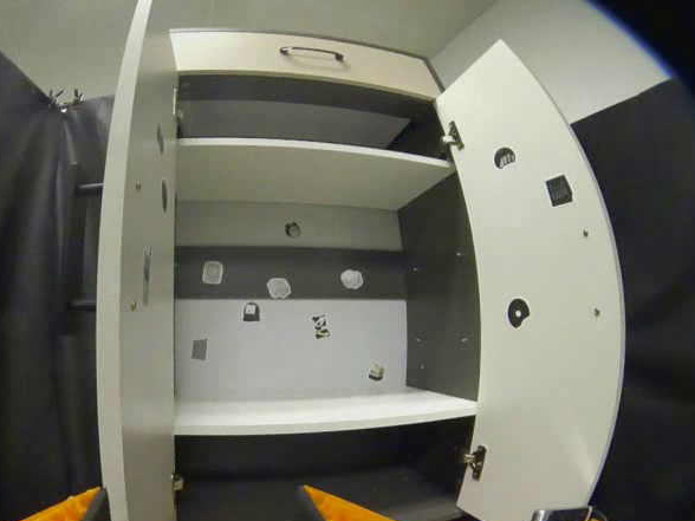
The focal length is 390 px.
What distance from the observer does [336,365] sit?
0.803 m

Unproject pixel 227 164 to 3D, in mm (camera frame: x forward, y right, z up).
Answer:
(631, -198, 198)

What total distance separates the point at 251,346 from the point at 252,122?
0.561 meters

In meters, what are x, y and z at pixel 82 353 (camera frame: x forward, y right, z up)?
(0.763, -0.673, -0.263)

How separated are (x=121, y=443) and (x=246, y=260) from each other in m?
0.641

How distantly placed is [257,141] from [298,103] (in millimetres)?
207

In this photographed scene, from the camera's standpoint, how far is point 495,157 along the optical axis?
22.05 inches

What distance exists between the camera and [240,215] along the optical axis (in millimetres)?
806

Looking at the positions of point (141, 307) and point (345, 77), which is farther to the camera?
point (345, 77)

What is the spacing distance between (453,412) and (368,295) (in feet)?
1.279

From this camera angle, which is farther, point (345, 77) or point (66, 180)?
point (66, 180)

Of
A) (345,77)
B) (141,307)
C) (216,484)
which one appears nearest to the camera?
(141,307)

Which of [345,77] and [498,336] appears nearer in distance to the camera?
[498,336]

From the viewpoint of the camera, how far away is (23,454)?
1.807 ft

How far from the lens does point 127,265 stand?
20.5 centimetres

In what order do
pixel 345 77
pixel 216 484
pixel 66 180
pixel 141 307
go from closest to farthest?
1. pixel 141 307
2. pixel 216 484
3. pixel 345 77
4. pixel 66 180

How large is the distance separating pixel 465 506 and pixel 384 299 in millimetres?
534

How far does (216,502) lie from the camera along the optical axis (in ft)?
1.535

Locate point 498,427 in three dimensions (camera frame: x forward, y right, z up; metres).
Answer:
(0.494, 0.254, -0.256)

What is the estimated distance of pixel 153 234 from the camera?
29.6 cm

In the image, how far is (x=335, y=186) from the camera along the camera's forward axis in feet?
2.558

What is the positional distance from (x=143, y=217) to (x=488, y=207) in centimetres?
51.5

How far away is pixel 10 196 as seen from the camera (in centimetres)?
68.2
